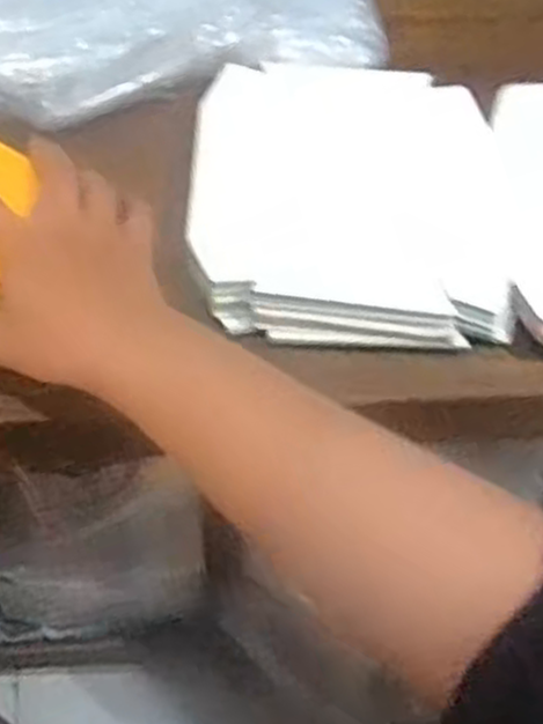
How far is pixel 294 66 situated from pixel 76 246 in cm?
22.2

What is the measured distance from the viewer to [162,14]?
1.891ft

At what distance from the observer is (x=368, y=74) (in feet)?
1.913

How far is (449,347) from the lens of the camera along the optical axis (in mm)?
513

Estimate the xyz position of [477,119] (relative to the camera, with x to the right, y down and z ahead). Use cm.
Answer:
(12.7, -15.3, 58.0)

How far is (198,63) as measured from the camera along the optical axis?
56.1cm

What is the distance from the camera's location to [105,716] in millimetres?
1147

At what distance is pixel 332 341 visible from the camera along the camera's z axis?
51.0 centimetres

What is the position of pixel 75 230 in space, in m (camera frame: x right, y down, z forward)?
(-0.099, -0.066, 0.449)

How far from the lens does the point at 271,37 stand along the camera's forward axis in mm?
581

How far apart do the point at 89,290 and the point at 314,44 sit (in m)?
0.262

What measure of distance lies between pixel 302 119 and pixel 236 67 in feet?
0.177

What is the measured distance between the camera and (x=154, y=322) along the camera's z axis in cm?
42.2

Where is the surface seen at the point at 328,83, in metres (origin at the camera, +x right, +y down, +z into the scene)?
(0.037, -0.180, 0.579)

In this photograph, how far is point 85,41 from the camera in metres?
0.557
